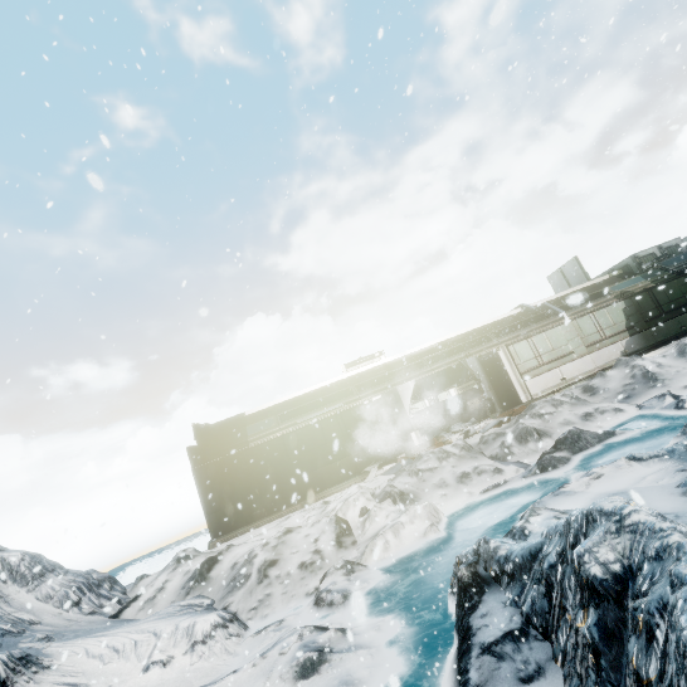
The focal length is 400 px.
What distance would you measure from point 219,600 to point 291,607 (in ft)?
7.44

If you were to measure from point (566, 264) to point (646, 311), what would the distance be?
9.09 metres

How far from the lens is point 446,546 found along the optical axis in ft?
28.2

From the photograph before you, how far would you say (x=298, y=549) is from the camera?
33.2ft

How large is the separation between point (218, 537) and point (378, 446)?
22.4ft

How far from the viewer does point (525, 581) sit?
15.0 feet

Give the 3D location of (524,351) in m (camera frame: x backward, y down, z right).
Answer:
(-18.18, 0.42, 8.36)

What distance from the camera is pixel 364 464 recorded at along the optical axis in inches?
647

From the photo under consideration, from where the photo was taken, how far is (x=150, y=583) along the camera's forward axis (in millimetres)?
11587

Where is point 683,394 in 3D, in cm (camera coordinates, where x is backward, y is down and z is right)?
(-1196, 161, 1055)

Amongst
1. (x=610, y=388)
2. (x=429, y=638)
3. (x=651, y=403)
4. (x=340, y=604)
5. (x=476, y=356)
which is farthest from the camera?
(x=476, y=356)

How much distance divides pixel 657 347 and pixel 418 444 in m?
12.9

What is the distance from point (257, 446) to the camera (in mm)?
16365

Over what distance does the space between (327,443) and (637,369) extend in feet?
40.1

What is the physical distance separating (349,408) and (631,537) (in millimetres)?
13869

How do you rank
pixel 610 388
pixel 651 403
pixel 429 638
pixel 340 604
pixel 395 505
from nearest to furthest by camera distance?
pixel 429 638 < pixel 340 604 < pixel 395 505 < pixel 651 403 < pixel 610 388

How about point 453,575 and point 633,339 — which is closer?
point 453,575

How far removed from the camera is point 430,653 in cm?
528

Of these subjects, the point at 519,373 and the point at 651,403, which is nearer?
the point at 651,403

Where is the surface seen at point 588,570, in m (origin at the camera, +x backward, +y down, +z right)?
(-3.35, 1.94, 2.08)

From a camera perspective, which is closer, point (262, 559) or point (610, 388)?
point (262, 559)

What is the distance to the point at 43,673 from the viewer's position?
23.8 feet

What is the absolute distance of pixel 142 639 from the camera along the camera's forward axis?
7.91m
